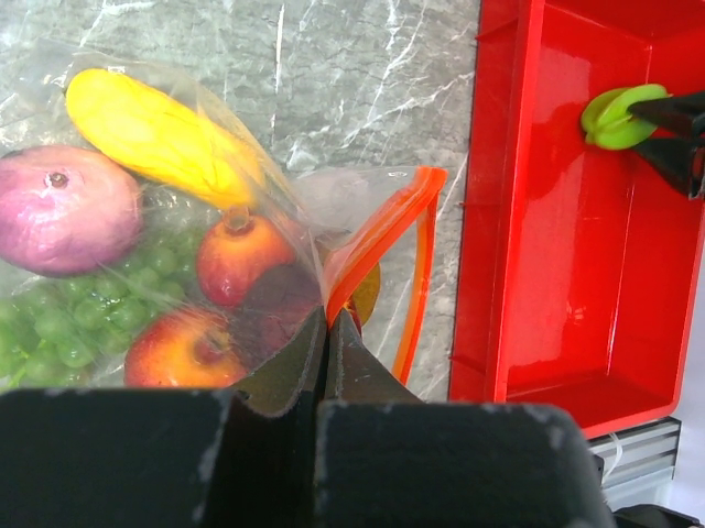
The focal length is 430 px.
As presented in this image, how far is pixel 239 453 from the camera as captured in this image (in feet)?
0.14

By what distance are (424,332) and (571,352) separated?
21.8 cm

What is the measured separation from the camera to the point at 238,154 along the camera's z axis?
10.14 inches

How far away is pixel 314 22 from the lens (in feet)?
1.04

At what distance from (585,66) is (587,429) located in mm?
372

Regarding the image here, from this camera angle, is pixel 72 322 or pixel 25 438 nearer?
pixel 25 438

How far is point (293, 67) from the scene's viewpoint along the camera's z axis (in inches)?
12.45

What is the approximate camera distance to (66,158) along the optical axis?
0.744ft

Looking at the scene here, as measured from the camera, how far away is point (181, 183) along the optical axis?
0.25 m

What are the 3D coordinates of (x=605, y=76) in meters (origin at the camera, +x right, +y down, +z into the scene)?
(0.276, -0.207, 0.462)

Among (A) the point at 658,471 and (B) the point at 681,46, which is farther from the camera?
(A) the point at 658,471

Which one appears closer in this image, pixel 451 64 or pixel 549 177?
pixel 451 64

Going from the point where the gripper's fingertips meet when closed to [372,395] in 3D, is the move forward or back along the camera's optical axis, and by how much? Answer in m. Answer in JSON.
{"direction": "back", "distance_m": 0.072}

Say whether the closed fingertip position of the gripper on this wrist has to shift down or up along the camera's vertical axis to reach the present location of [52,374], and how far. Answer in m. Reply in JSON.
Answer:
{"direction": "down", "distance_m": 0.047}

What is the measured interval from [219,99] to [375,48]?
0.437 ft

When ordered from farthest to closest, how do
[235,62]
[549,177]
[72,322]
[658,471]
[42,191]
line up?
[658,471], [549,177], [235,62], [72,322], [42,191]

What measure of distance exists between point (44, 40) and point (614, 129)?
476mm

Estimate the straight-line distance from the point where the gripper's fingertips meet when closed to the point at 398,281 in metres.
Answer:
0.24

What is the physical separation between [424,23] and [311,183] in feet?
0.56

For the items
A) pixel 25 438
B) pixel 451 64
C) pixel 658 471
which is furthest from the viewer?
pixel 658 471

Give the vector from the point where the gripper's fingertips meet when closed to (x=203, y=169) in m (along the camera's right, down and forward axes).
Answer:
(-0.079, -0.073, 0.098)

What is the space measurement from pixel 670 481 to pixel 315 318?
79.3 centimetres

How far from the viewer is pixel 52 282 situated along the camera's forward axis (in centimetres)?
24.5

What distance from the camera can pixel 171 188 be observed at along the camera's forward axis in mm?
260

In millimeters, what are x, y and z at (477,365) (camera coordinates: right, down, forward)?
(109, 85, 371)

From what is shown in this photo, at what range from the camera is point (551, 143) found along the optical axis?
0.44 m

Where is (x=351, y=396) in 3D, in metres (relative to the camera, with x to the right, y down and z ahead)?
(0.000, 0.023, 0.076)
